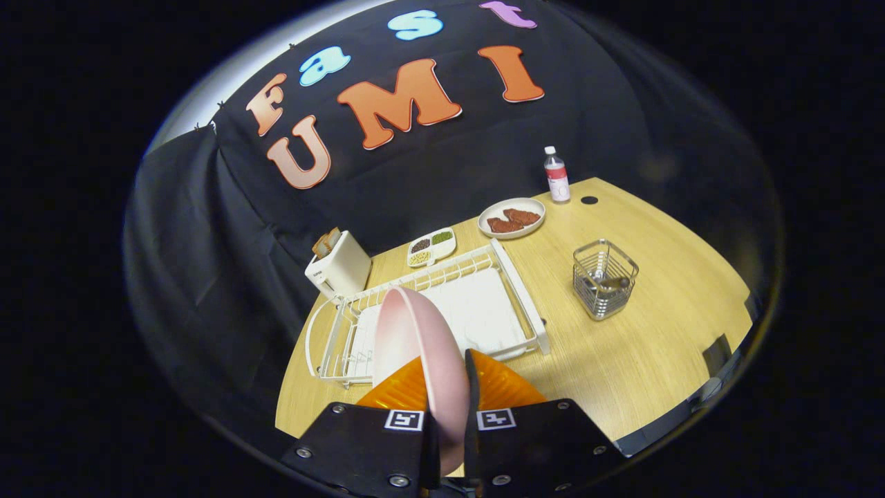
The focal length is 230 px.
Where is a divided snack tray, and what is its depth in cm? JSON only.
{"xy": [431, 247], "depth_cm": 66.9}
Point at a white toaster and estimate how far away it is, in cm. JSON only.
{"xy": [339, 266], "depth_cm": 53.9}
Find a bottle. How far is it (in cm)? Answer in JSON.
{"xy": [556, 174], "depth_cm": 53.5}
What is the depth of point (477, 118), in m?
0.581
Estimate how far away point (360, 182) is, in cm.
71.8
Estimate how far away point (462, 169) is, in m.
0.694
